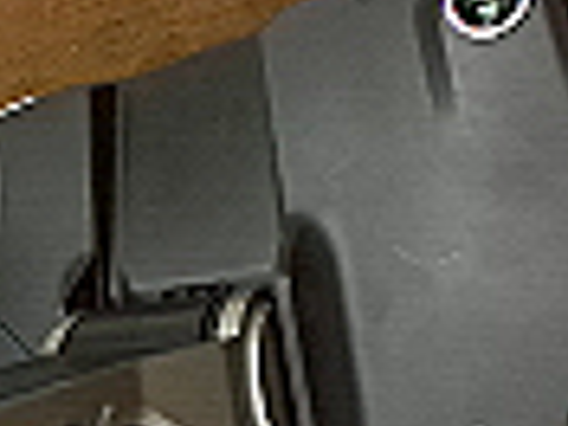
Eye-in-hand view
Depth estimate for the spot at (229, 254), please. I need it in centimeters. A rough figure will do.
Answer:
Close to 51 centimeters.
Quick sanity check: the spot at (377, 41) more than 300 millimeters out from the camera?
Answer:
yes
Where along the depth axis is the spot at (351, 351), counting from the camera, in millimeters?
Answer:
Roughly 433 millimeters.
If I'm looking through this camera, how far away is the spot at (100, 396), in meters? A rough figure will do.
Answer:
Estimated at 0.27 meters.
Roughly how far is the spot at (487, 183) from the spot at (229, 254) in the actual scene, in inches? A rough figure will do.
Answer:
Close to 8 inches.
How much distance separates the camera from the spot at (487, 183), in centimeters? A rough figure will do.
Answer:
43 centimeters.
